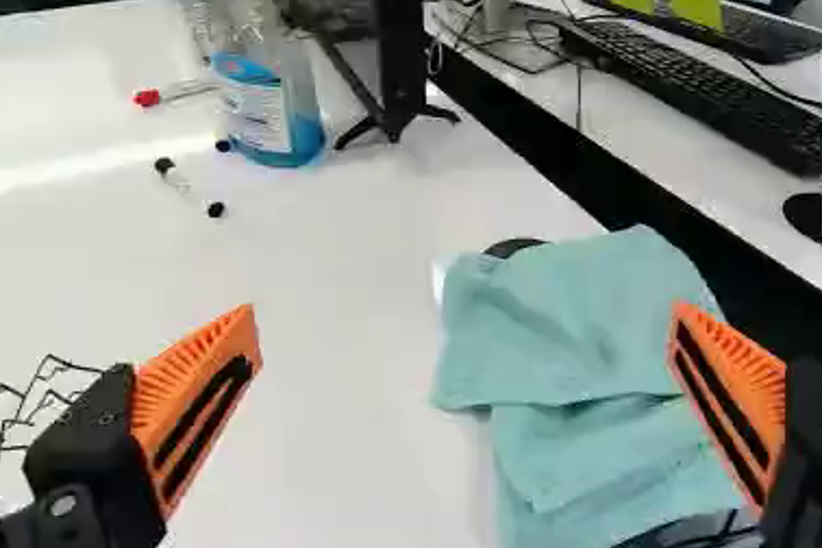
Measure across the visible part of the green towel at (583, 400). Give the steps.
Real size ≈ 19.6 cm
Edges: (558, 245), (607, 547)
Size in the image = √((607 - 558)² + (547 - 245)²) = 306 px
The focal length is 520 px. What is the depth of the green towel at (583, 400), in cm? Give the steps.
Depth = focal length × real size / size in the image = 520 × 19.6 / 306 = 33.3 cm
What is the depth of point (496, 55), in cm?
78.7
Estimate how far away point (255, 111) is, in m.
0.521
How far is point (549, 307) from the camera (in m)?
0.353
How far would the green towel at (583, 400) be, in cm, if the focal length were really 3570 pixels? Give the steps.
Depth = focal length × real size / size in the image = 3570 × 19.6 / 306 = 228.7 cm
